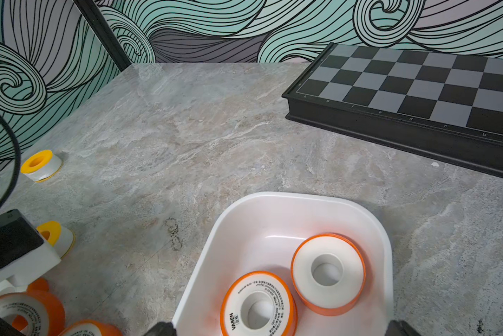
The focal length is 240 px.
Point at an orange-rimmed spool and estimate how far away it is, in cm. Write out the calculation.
Pixel: (257, 313)
Endpoints: (224, 298), (294, 333)
Size in pixels = sqrt((294 - 224)^2 + (333 - 298)^2) = 78 px
Physical size ≈ 7.2 cm
Distance = focal length * physical size / size in pixels = 240 * 7.2 / 78 = 22.2 cm
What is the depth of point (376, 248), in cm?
20.7
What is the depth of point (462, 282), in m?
0.23
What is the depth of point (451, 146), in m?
0.29
